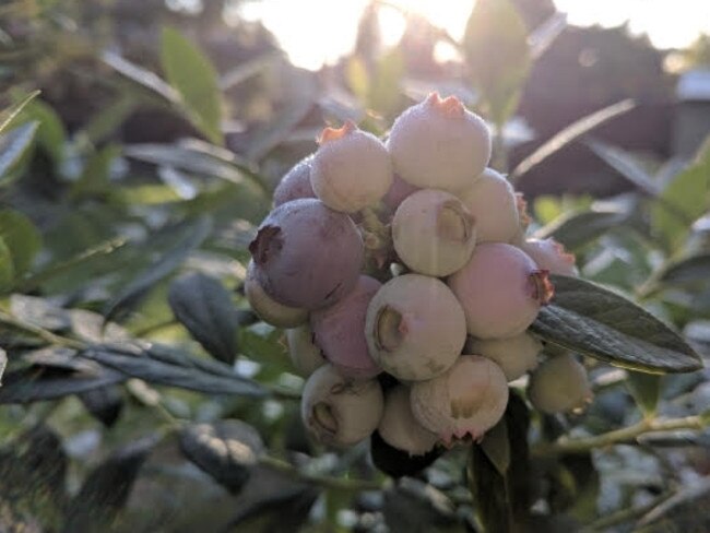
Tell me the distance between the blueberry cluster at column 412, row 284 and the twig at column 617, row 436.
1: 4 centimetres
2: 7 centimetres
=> 2
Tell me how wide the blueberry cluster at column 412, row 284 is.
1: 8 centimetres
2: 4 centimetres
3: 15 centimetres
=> 2
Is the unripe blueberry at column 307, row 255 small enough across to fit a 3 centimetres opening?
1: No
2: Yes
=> 2
